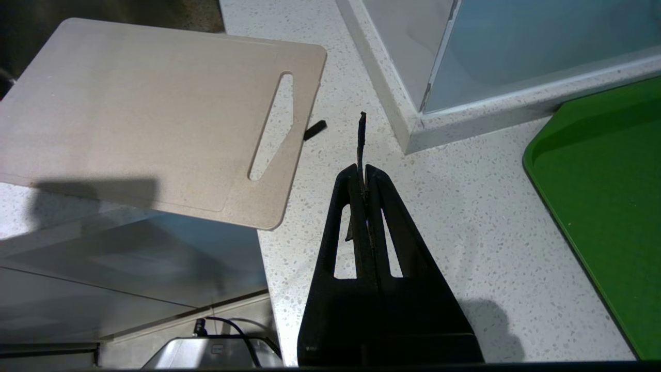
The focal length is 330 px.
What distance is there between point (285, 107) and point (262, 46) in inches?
4.09

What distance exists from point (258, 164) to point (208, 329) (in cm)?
96.7

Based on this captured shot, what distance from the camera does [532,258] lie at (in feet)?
1.020

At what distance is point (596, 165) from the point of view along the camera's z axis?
350 millimetres

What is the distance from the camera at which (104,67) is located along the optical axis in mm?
419

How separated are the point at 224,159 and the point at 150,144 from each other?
0.090 m

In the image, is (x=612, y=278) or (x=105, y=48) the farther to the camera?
(x=105, y=48)

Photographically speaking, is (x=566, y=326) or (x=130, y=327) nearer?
(x=566, y=326)

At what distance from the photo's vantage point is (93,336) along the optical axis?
1.003 m

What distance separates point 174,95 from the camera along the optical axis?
0.396 metres

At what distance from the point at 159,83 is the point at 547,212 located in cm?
46.2

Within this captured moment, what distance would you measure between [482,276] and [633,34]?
10.53 inches

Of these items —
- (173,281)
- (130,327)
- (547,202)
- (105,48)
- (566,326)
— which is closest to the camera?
(566,326)

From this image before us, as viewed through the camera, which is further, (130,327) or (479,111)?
(130,327)

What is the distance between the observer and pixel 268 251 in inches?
12.46

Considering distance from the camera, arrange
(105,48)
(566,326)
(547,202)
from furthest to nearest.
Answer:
(105,48) → (547,202) → (566,326)

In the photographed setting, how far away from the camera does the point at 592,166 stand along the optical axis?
1.145ft

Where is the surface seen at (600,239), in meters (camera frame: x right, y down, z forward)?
(0.263, 0.050, 0.314)

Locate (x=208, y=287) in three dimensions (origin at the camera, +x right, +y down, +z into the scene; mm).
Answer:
(-307, 254, 836)

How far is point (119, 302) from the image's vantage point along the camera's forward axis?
723 millimetres

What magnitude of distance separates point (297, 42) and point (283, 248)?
27.1 cm

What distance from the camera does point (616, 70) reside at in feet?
1.139

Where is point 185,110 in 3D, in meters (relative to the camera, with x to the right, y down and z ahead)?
(-0.169, -0.090, 0.386)
